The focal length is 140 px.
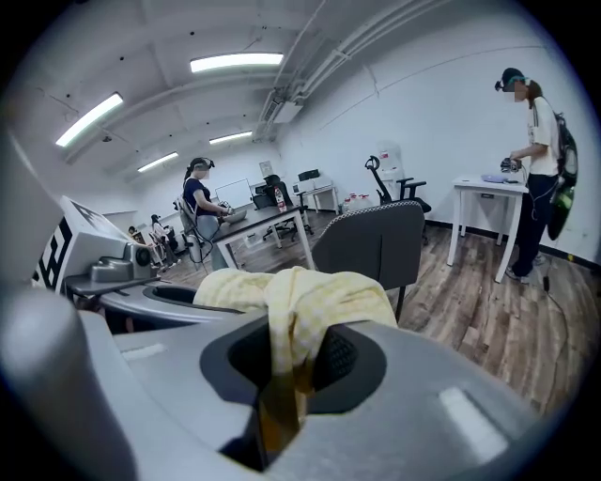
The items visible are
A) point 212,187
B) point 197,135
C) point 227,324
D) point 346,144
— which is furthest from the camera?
point 212,187

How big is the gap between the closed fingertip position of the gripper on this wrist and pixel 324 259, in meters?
0.391

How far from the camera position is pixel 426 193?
1.521m

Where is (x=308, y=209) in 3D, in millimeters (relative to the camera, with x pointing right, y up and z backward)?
(325, 910, -4658)

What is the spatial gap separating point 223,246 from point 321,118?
131.13 inches

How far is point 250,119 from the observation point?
11.029 ft

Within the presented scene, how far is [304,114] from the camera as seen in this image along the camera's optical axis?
2.971 meters

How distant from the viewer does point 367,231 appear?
0.379 meters

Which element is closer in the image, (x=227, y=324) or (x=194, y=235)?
(x=227, y=324)

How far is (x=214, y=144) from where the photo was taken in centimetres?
376.8

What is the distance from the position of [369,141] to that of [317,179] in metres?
1.336

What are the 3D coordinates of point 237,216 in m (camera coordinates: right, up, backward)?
(-0.695, 0.235, -1.522)

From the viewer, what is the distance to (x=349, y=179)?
8.918 ft

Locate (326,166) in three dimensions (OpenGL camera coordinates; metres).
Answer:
(0.662, 1.692, -3.168)

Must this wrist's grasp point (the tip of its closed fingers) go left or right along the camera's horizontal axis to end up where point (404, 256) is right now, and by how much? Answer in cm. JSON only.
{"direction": "right", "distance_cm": 36.7}

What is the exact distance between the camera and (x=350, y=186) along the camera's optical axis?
109.43 inches

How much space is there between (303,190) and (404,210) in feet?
8.966

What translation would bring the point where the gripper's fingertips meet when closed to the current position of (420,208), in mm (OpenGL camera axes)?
(358, 138, -227)

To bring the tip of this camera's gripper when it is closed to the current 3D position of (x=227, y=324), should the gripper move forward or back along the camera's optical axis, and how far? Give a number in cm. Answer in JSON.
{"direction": "back", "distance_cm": 3.9}

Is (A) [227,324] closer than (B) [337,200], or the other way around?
(A) [227,324]

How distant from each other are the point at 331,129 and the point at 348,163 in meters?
0.862

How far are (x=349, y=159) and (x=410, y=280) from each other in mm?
2703

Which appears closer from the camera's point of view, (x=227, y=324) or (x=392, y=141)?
(x=227, y=324)

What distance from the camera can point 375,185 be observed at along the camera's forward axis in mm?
2263

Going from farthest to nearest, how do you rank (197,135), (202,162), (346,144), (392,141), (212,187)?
(212,187), (197,135), (346,144), (392,141), (202,162)

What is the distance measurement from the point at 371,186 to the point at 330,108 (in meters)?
1.857

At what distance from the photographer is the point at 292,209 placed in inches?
48.70
